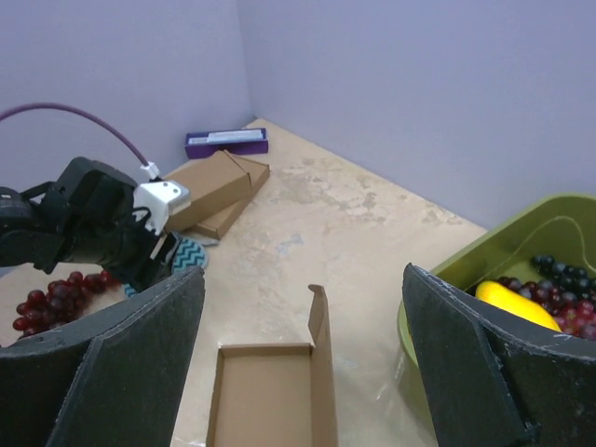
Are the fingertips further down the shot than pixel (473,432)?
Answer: no
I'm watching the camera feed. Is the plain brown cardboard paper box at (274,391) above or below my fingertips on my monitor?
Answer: below
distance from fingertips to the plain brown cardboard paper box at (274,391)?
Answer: 41.7 cm
